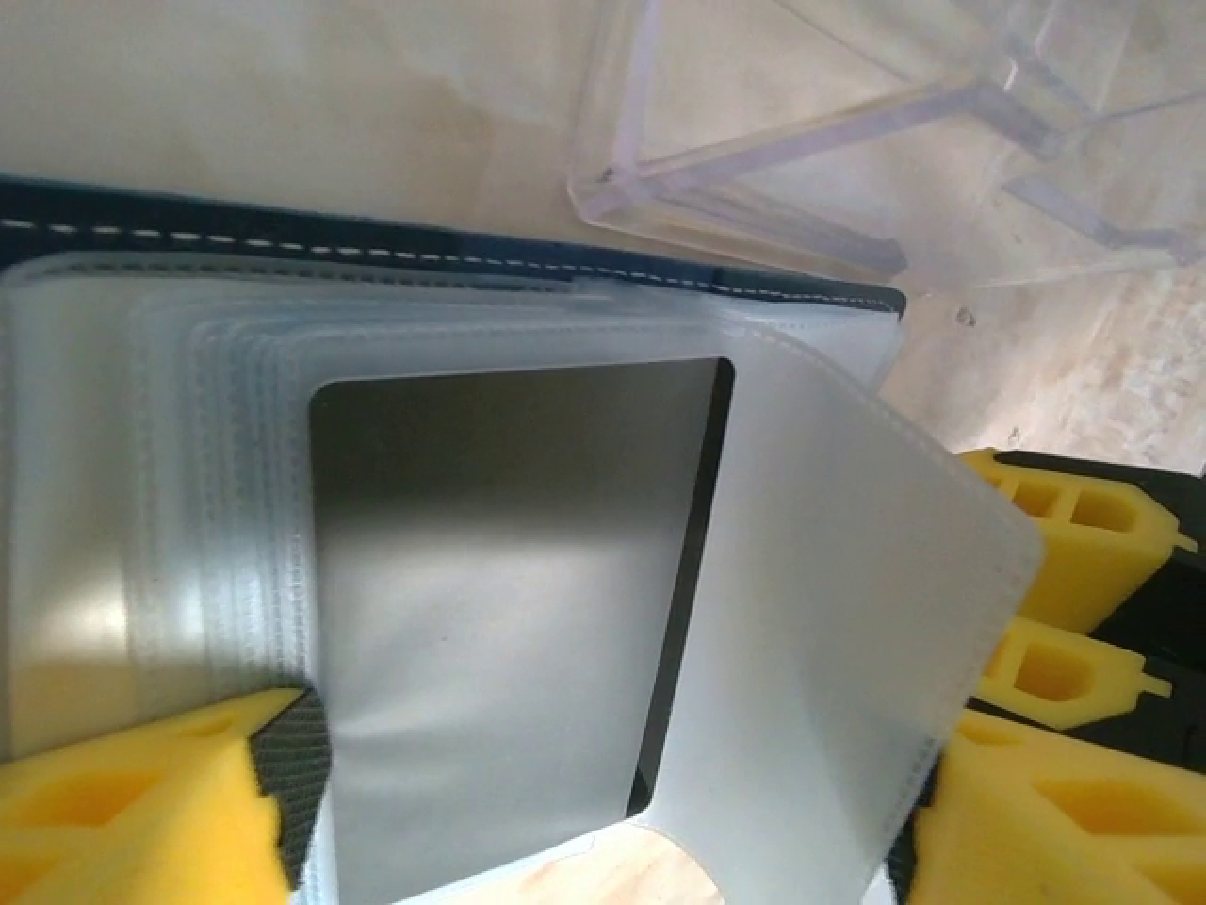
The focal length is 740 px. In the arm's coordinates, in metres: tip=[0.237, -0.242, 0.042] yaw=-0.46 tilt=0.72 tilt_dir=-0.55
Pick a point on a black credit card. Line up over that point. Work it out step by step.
Black credit card: pixel (511, 587)
Where the gripper would land: (510, 648)
Error right in the image ≈ 0.001 m
Error up in the image ≈ 0.011 m
Image right, in the arm's axes = (cos(yaw), sin(yaw)) = (cos(-0.46), sin(-0.46)) = (0.896, -0.444)
Image up, in the arm's axes = (-sin(yaw), cos(yaw)) = (0.444, 0.896)
Move = error right · image right + error up · image up = 0.001 · (0.896, -0.444) + 0.011 · (0.444, 0.896) = (0.006, 0.009) m
Goal = tip + move = (0.237, -0.242) + (0.006, 0.009) = (0.243, -0.233) m
Distance to move = √(0.006² + 0.009²) = 0.011 m
Lined up to begin with (within 0.02 m)? 0.011 < 0.02, so yes
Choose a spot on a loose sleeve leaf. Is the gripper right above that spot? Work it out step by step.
Loose sleeve leaf: pixel (830, 625)
Where the gripper would land: (510, 648)
Error right in the image ≈ 0.027 m
Error up in the image ≈ 0.011 m
Image right, in the arm's axes = (cos(yaw), sin(yaw)) = (cos(-0.46), sin(-0.46)) = (0.896, -0.444)
Image up, in the arm's axes = (-sin(yaw), cos(yaw)) = (0.444, 0.896)
Move = error right · image right + error up · image up = 0.027 · (0.896, -0.444) + 0.011 · (0.444, 0.896) = (0.029, -0.002) m
Goal = tip + move = (0.237, -0.242) + (0.029, -0.002) = (0.266, -0.244) m
Distance to move = √(0.029² + (-0.002)²) = 0.029 m
Lined up (within 0.02 m)? 0.029 ≥ 0.02, so no
